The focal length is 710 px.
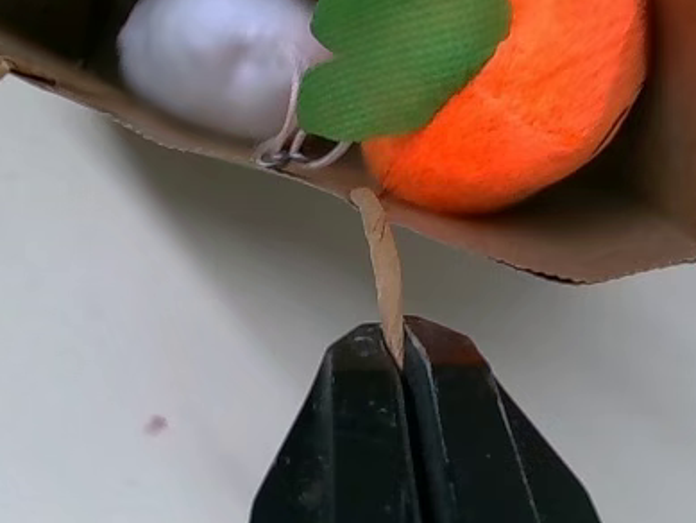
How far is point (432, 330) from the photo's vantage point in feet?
0.282

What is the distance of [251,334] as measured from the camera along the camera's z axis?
25.5cm

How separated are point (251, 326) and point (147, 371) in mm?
40

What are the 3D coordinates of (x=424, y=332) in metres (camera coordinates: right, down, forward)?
(0.009, 0.009, 0.085)

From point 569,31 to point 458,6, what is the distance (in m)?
0.026

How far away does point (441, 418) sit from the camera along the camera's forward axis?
70mm

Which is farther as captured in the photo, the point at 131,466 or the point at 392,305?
the point at 131,466

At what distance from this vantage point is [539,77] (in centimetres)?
15.7

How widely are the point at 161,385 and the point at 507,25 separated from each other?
0.164m

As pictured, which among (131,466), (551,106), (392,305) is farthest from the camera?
(131,466)

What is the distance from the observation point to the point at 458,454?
66mm

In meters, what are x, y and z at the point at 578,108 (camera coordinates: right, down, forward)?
(0.051, -0.034, 0.159)

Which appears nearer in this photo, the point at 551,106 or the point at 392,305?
the point at 392,305

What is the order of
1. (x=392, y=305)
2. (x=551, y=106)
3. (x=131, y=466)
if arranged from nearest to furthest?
(x=392, y=305), (x=551, y=106), (x=131, y=466)

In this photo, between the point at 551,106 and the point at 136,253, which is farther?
the point at 136,253

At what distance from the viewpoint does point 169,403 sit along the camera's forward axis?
24.2 cm

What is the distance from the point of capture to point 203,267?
265 mm

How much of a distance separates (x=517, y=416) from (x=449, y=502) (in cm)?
1.4

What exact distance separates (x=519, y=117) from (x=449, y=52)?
0.83 inches

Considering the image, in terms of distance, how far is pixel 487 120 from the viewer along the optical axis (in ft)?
0.526

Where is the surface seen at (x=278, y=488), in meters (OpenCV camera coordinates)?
(-0.007, 0.021, 0.066)

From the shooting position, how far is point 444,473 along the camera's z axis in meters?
0.064

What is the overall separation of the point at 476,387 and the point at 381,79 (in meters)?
0.103
